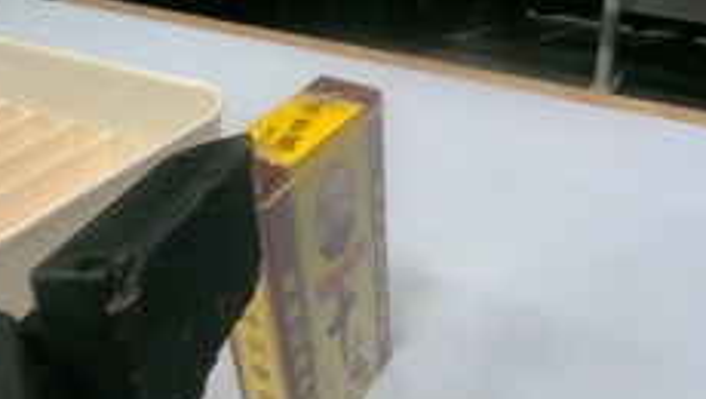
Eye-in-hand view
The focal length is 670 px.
Looking at the surface at column 465, row 293 and the surface at column 621, row 1, what sits nearer the lens is the surface at column 465, row 293.
The distance from the camera to the surface at column 486, row 148 comes out to 39.0 cm.
The estimated distance from the surface at column 363, row 121 to the surface at column 90, row 388 is 13.6 cm.
